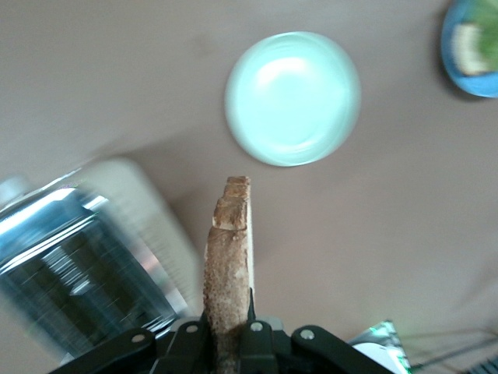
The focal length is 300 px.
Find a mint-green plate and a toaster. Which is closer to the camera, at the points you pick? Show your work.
Mint-green plate: at (294, 97), depth ≈ 48.0 cm
Toaster: at (71, 264), depth ≈ 31.8 cm
Compare the depths: 31.8 < 48.0
Answer: toaster
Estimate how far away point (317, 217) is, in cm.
55.2
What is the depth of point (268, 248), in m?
0.553
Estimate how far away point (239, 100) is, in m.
0.461
